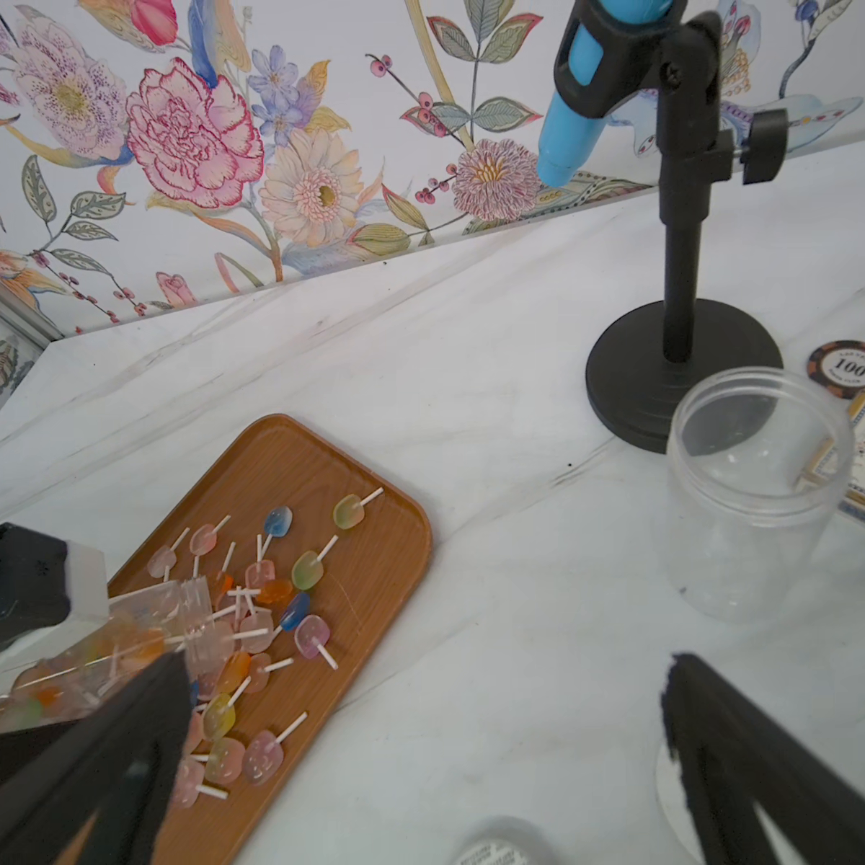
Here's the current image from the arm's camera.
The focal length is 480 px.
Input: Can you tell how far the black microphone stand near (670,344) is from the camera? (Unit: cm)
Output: About 29.0 cm.
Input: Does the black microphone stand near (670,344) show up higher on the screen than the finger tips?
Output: Yes.
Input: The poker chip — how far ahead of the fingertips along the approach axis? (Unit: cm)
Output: About 20.1 cm.
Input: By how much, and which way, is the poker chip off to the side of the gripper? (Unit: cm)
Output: Right by 24.2 cm.
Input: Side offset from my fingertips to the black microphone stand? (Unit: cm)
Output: Right by 14.4 cm.
